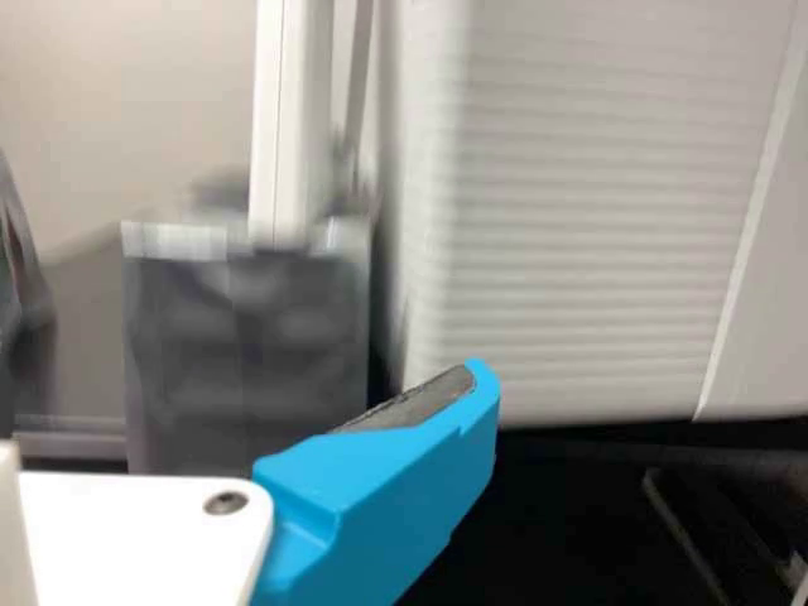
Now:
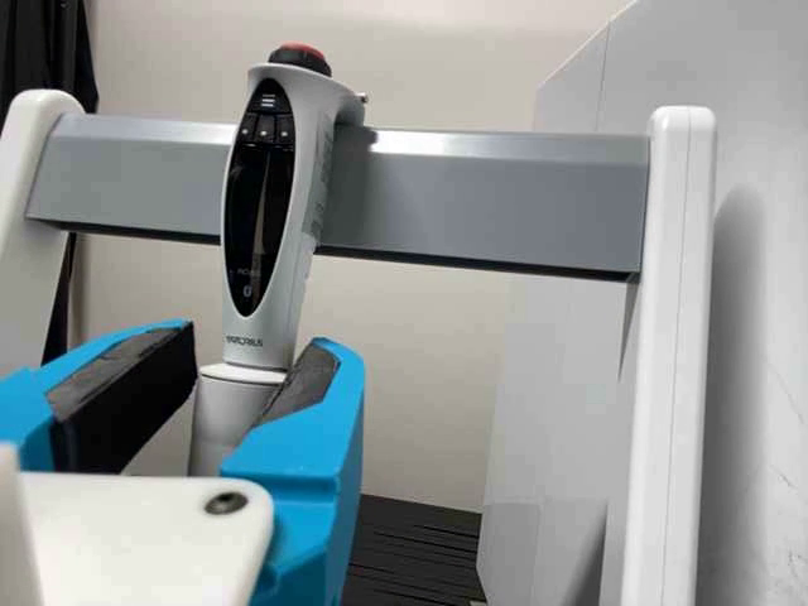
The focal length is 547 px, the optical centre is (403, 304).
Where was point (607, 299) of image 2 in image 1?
out of view
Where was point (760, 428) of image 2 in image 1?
out of view
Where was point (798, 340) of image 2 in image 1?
out of view
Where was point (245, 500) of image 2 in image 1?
on the gripper
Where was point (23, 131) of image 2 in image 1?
out of view
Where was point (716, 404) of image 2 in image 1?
out of view
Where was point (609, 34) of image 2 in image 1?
out of view
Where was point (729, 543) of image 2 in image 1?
out of view
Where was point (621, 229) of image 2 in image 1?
out of view
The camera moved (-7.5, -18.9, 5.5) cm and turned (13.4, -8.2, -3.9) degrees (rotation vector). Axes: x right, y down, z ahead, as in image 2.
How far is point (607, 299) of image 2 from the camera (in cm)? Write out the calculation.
Match in image 1: out of view, so can't triangulate
Depth by eye: about 28.4 cm
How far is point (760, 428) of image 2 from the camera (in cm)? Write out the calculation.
Match in image 1: out of view, so can't triangulate
Depth by eye: about 18.3 cm
